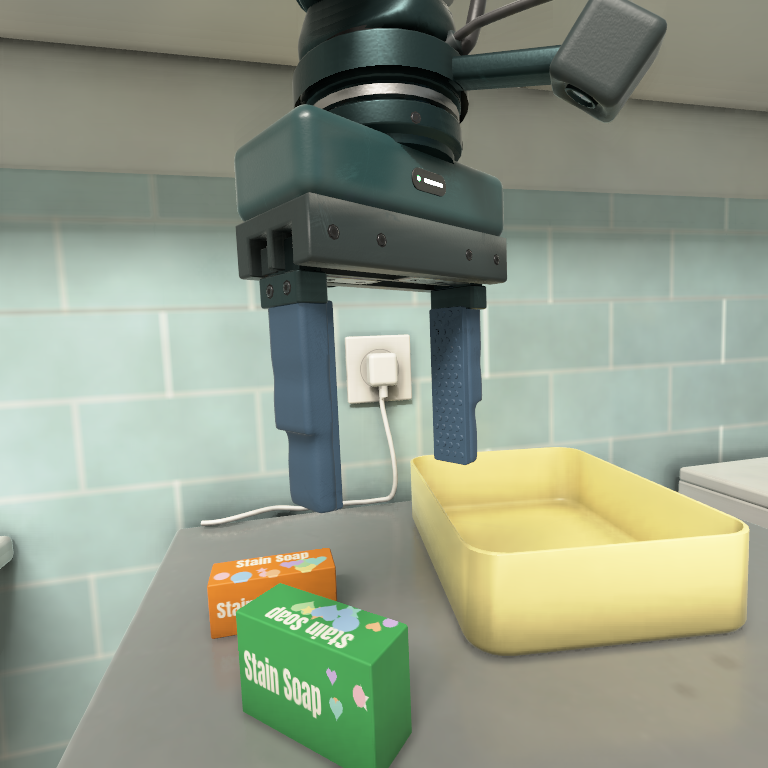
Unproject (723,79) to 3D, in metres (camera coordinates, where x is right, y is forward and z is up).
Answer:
(0.447, 0.613, 0.401)

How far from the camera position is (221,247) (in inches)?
21.31

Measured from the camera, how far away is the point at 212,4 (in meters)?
0.443

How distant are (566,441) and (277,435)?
0.406m

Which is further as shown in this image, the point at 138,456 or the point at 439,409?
the point at 138,456

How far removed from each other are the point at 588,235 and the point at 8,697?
915 mm

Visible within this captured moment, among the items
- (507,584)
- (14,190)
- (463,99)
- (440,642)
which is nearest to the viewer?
(463,99)

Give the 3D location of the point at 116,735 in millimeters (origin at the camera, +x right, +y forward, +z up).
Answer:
(-143, 248, -188)

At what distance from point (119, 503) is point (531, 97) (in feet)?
2.383

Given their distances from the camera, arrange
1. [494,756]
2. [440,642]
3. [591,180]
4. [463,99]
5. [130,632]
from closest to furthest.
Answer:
[463,99]
[494,756]
[440,642]
[130,632]
[591,180]

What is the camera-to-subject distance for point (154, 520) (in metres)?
0.547

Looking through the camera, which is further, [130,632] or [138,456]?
[138,456]

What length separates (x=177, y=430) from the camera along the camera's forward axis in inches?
21.47

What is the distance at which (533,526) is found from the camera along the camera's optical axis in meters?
0.492

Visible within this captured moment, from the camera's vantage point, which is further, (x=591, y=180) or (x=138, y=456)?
(x=591, y=180)

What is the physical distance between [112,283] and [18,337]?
0.365 feet

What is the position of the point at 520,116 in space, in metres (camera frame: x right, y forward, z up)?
(0.181, 0.618, 0.355)

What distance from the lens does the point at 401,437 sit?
61.1 cm

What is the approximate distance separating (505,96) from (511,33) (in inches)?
4.32

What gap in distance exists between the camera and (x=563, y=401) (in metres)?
0.664

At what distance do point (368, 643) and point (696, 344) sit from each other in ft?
2.338

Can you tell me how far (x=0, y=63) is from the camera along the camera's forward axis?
480mm

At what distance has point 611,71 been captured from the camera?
13.5 centimetres
